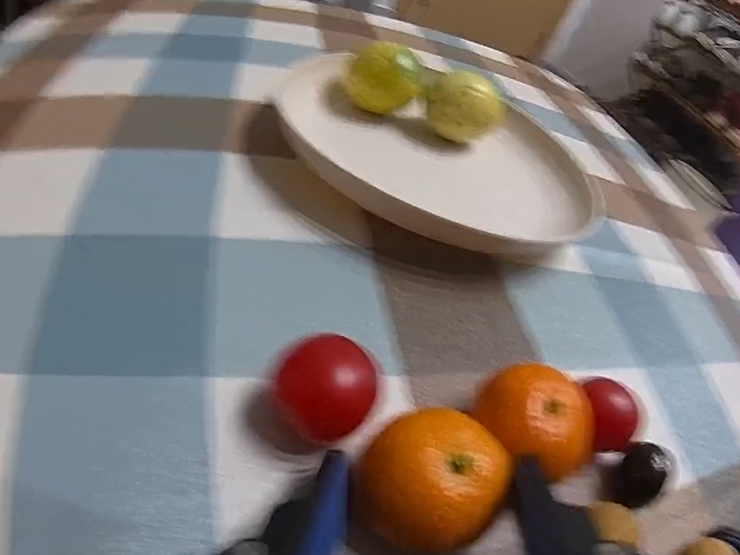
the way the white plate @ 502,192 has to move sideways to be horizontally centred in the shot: left.
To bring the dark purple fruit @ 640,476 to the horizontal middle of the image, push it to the left.
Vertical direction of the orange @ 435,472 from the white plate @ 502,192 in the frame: down
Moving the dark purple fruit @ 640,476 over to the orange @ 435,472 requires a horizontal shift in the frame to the left.
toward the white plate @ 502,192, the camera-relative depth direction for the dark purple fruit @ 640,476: farther
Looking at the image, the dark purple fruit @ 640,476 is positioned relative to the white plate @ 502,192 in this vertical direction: down.
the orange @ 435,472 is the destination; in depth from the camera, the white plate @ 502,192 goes closer
